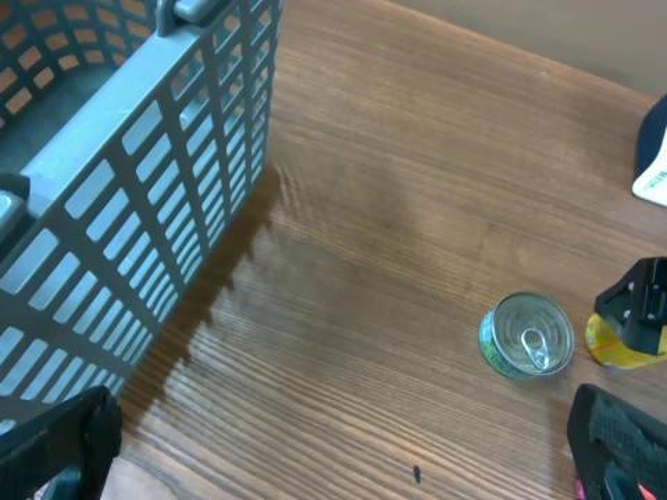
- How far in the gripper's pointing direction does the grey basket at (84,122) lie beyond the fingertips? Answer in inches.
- Looks like 3.3 in.
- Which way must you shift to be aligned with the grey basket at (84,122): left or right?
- Left.
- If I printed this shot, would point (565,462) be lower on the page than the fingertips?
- Yes.
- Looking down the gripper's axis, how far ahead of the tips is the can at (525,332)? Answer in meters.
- I'd say 0.253 m.
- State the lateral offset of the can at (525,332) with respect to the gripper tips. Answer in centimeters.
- About 15.9 cm to the right, I think.
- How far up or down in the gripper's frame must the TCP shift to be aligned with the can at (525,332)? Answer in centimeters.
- Go 16.6 cm down.
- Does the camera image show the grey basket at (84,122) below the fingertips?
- No.
